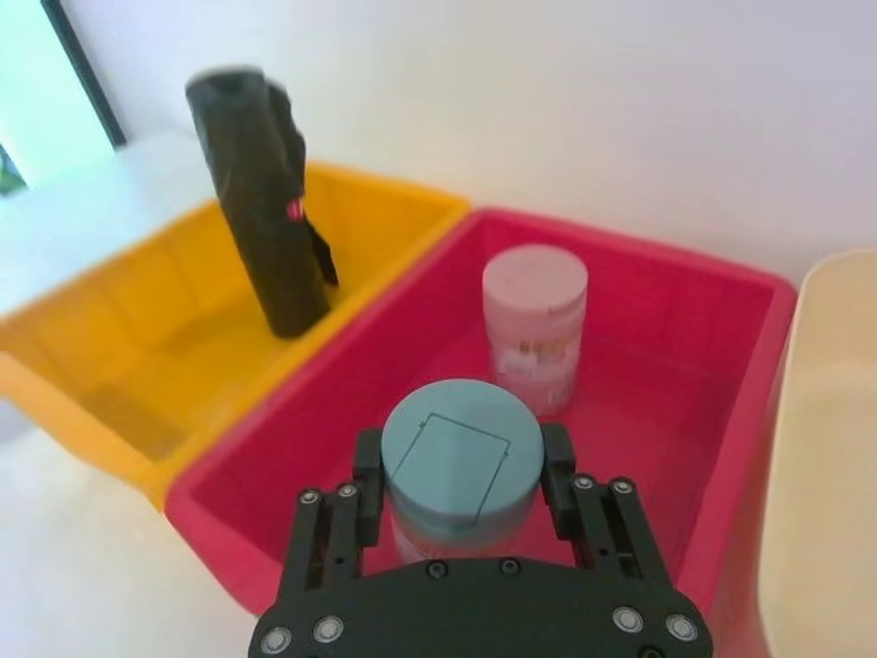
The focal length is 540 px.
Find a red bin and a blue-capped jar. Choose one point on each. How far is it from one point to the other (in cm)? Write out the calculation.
Red bin: at (685, 411), depth ~ 28.8 cm
Blue-capped jar: at (455, 466), depth ~ 15.3 cm
Offset in the image plane ~ 12.9 cm
Depth offset = 28.8 - 15.3 = 13.5 cm
Distance = sqrt(offset in the image plane**2 + depth offset**2) = sqrt(12.9**2 + 13.5**2) = 18.7 cm
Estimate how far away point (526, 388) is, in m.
0.276
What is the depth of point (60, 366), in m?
0.322
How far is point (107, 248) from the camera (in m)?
0.493
